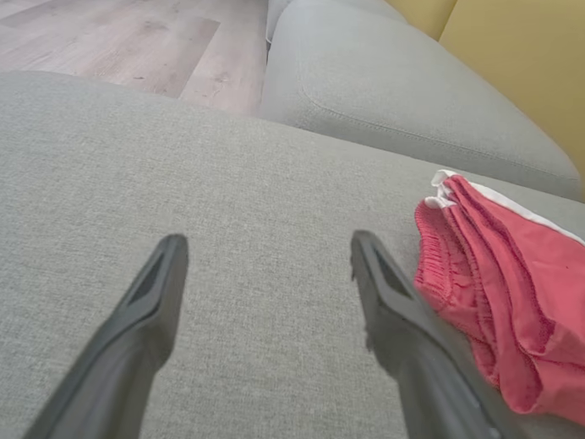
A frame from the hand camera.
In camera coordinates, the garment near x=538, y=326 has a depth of 20.9 centimetres.
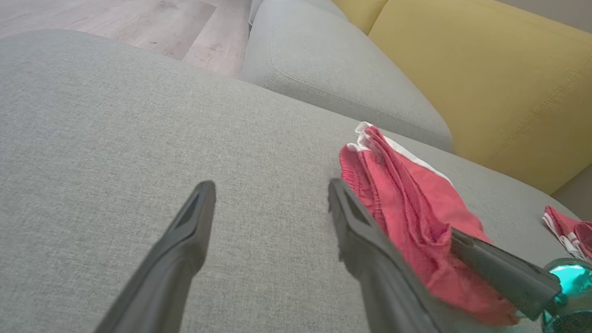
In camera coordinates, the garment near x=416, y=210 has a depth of 23.0 centimetres.
